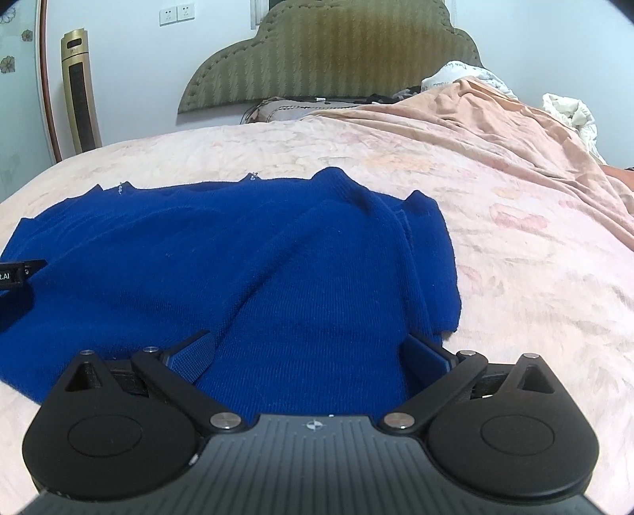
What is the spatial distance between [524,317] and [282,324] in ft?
0.503

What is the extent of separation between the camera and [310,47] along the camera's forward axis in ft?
3.762

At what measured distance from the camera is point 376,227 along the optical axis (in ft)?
0.644

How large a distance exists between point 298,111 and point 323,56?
566mm

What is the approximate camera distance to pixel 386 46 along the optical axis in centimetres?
122.7

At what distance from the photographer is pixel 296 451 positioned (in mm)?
48

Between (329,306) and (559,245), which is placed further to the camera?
(559,245)

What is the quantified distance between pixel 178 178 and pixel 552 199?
0.500 meters

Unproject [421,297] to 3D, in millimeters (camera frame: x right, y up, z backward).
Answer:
(57, -17, -151)

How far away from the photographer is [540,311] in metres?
0.157

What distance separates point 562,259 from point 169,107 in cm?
152.0

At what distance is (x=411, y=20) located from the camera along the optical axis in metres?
1.146

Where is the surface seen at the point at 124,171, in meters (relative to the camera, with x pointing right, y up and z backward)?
(-0.307, 0.153, -0.389)

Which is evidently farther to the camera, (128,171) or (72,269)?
(128,171)

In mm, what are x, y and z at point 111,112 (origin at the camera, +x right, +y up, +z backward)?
(-991, 748, -1043)

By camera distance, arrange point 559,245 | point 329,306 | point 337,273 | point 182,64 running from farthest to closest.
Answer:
point 182,64 → point 559,245 → point 337,273 → point 329,306

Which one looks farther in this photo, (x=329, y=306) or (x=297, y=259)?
(x=297, y=259)

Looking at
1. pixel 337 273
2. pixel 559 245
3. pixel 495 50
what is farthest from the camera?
pixel 495 50

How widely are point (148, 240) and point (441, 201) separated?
274 mm

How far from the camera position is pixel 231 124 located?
1.296m

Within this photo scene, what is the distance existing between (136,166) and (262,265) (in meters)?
0.386

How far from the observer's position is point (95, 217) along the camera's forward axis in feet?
0.671

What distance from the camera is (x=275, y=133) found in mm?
510
